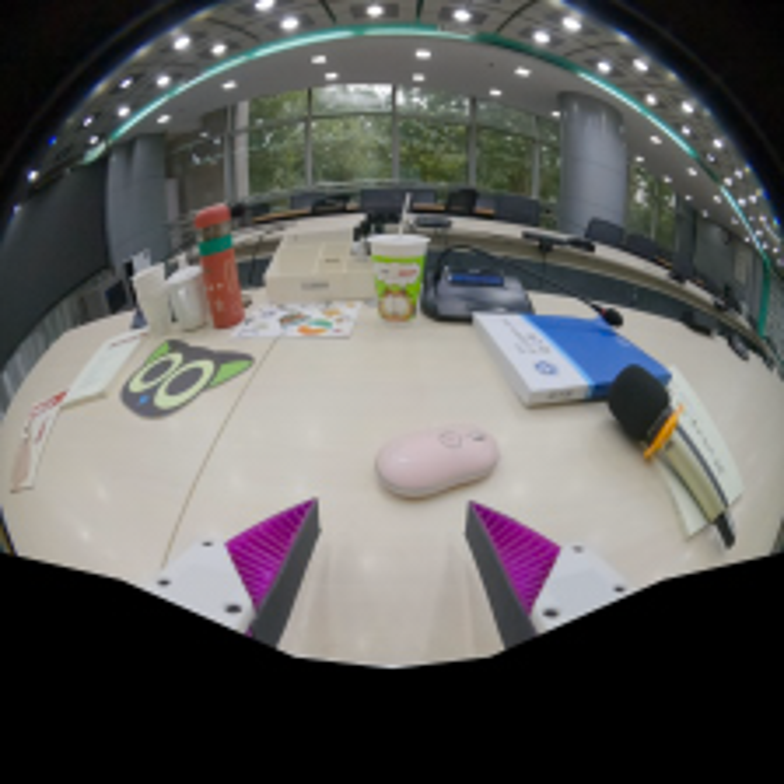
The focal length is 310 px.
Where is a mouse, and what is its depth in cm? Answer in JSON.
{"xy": [432, 460], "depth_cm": 22.8}
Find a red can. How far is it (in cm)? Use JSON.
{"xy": [215, 225], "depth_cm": 37.6}
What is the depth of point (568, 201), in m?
2.86
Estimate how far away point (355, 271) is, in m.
0.53
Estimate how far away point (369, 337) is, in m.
0.44
